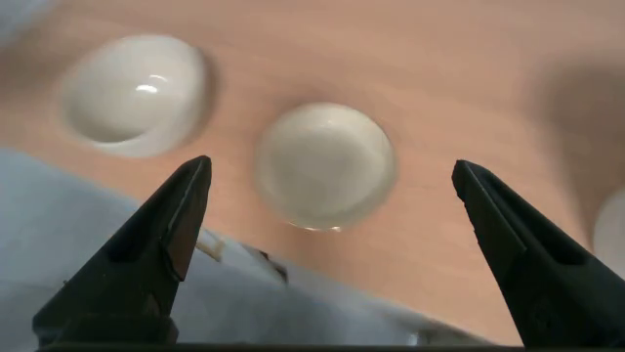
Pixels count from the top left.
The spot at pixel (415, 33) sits 42.4 cm from the camera.
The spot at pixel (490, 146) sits 35.9 cm from the camera.
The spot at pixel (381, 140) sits 34.1 cm from the camera.
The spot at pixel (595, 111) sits 36.0 cm from the camera.
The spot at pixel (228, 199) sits 37.3 cm from the camera.
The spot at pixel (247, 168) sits 38.0 cm from the camera.
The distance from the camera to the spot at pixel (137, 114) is 39.2 cm.
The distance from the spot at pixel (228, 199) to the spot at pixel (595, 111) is 43.6 cm.
